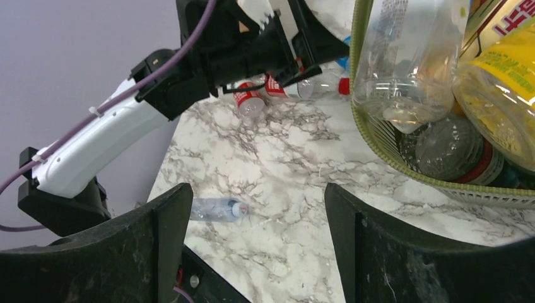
Lining my fingers up with the yellow bottle at [494, 79] takes a sideways move of 10.9 centimetres to the right.
Relative to the camera, the yellow bottle at [494, 79] sits at a depth of 12.2 centimetres.
